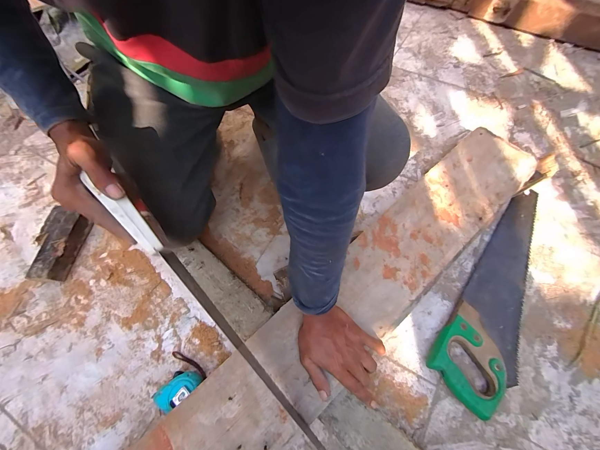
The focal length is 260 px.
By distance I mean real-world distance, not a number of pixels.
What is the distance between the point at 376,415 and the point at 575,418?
0.341 metres

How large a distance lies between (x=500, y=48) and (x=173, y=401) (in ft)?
4.433

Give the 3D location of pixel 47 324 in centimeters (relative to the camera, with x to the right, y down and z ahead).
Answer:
(-49.3, 19.4, 51.1)

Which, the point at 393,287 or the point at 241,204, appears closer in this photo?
the point at 393,287

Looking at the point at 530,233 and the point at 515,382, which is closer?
the point at 515,382

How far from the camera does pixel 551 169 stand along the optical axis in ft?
2.006

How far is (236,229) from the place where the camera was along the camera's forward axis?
59.5cm

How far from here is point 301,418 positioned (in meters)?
0.377

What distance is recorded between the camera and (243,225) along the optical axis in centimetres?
59.9

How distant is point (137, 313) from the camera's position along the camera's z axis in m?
0.518

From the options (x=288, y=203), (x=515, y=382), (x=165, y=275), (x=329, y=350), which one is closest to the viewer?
(x=288, y=203)

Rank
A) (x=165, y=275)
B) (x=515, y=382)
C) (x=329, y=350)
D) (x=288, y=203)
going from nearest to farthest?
(x=288, y=203), (x=329, y=350), (x=515, y=382), (x=165, y=275)

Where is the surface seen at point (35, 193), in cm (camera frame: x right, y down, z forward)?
(-66.2, -8.0, 65.5)

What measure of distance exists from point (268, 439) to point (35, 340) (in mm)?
488

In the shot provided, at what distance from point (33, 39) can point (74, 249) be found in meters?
0.411

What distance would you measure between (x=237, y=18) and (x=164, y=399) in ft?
1.713

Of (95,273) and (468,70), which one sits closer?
(95,273)

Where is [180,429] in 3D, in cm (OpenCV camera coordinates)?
(-17.3, 29.6, 37.9)

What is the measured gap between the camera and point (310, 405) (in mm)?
386

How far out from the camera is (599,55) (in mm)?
875

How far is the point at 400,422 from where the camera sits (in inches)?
16.98

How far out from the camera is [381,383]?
0.457 meters

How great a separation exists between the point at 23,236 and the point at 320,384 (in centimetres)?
73.0
